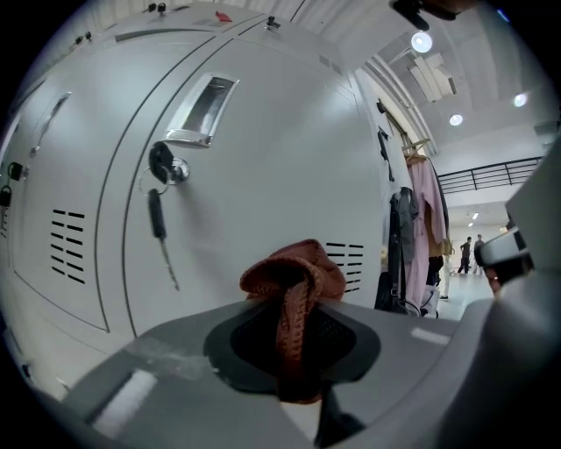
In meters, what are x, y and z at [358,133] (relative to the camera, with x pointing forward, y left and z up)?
(0.171, -0.121, 0.153)

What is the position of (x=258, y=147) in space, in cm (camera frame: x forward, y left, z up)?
(10.5, 2.2, 7.0)

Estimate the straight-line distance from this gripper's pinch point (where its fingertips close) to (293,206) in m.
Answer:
0.073

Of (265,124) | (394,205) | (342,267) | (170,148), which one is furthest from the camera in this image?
(394,205)

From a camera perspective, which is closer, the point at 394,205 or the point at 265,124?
the point at 265,124

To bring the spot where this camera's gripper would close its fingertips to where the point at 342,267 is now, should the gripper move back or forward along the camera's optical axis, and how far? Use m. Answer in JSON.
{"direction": "forward", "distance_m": 0.028}

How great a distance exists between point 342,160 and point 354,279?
0.148 m

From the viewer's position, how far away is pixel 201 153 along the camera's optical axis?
86 mm

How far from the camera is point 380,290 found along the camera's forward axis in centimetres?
47.9

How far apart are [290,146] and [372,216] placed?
14.2cm

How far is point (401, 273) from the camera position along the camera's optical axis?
1.714 ft

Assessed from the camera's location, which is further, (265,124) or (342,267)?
(342,267)

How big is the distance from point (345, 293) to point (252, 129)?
20.0 cm

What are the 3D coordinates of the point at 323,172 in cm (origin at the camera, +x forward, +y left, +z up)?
(13.3, -4.3, 6.0)

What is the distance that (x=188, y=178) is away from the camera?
0.083m

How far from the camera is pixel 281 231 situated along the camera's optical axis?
110mm

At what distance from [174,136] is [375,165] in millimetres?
266

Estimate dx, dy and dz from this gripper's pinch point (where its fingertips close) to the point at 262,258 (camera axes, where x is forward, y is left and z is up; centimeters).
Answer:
(-0.7, 2.5, 2.9)

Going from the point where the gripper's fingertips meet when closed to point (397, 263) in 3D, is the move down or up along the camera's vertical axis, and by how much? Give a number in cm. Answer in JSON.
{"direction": "down", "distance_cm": 10.9}

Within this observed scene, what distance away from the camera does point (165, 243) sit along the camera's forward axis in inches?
2.93

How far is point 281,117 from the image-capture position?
0.116 metres

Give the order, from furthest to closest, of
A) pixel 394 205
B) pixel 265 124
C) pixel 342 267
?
pixel 394 205, pixel 342 267, pixel 265 124

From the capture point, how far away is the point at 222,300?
0.289 feet

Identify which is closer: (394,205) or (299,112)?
(299,112)

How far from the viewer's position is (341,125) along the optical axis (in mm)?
155

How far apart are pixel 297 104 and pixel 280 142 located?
0.234 ft
